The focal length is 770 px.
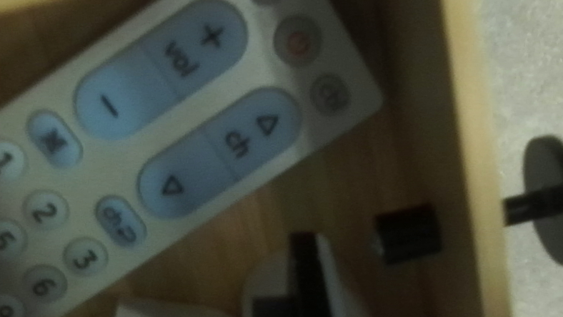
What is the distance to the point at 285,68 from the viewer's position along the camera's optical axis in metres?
0.174

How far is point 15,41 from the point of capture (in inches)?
6.99

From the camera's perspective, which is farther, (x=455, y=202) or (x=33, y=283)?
(x=33, y=283)

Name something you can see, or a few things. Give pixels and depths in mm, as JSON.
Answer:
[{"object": "grey remote", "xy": [117, 162], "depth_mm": 177}, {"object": "pulled-out drawer", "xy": [478, 189], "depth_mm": 142}]

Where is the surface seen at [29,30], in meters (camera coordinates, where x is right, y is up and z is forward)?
(-0.057, 0.029, 0.177)

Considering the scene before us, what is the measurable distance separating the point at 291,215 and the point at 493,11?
0.126 m

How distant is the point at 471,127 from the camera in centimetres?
13.8

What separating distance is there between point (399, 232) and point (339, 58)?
1.62 inches

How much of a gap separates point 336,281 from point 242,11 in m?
0.067

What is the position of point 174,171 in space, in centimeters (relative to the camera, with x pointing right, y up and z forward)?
(-2.5, -0.3, 18.0)

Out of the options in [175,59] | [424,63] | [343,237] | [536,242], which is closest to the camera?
[424,63]

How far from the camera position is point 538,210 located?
0.174m

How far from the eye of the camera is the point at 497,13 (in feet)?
0.927

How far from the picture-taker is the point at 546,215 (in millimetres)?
175

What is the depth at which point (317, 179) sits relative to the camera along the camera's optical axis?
19.9 cm

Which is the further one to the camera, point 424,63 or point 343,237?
point 343,237

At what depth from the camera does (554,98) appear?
29.4 centimetres
